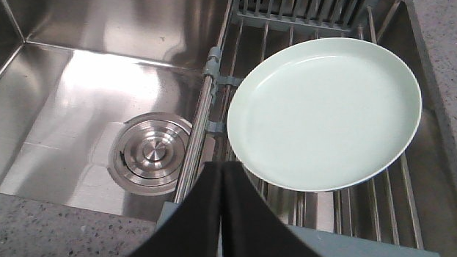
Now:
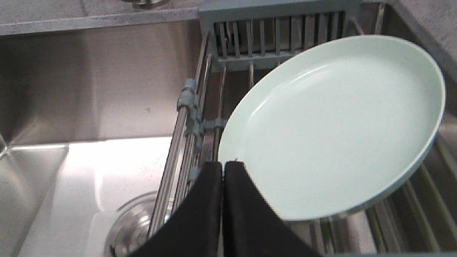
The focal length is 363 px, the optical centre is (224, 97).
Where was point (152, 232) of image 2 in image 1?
[180, 182]
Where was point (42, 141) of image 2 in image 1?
[55, 43]
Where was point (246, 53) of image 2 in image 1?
[265, 12]
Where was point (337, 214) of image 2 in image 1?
[311, 191]
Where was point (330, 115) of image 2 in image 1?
[325, 104]
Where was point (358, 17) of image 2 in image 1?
[373, 6]
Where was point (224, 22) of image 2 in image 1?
out of view
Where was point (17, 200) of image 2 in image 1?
[32, 95]
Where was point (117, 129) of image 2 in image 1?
[128, 49]
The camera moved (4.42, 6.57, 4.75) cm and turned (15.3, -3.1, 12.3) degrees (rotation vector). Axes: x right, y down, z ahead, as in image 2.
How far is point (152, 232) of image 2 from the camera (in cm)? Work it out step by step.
In image 1: (180, 182)
Lens distortion: small
With the camera's turn undone = (180, 182) rotated by (-15.3, 3.1, -12.3) degrees = (228, 299)
Parallax in x = 228 - 152 = 76 px
Pixels from centre = 228 - 224 = 4 px
Depth = (focal length × move right - pixels from centre × move ahead) / parallax = (363 × 4.42 - 4 × 4.75) / 76 = (1604.46 - 19) / 76 = 1585.46 / 76 = 20.9 cm
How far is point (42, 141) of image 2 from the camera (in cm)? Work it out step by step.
In image 1: (55, 43)
Lens distortion: small
With the camera's turn undone = (55, 43) rotated by (-15.3, 3.1, -12.3) degrees = (80, 175)
Parallax in x = 80 - 42 = 38 px
Pixels from centre = 80 - 224 = -144 px
Depth = (focal length × move right - pixels from centre × move ahead) / parallax = (363 × 4.42 - (-144) × 4.75) / 38 = (1604.46 - (-684)) / 38 = 2288.46 / 38 = 60.2 cm
